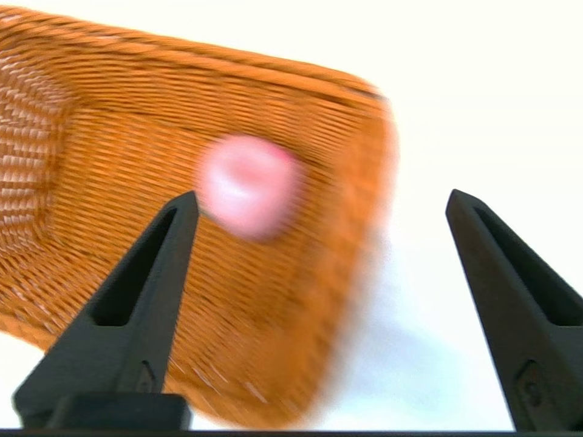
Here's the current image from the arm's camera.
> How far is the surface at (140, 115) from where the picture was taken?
I'd say 30.7 cm.
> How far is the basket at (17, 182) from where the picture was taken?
I'd say 29.3 cm.
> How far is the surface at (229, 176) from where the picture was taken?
I'd say 25.0 cm.
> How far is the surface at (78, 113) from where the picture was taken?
I'd say 32.0 cm.
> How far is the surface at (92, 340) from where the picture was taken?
I'd say 7.2 cm.
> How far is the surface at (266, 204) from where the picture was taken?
I'd say 25.1 cm.
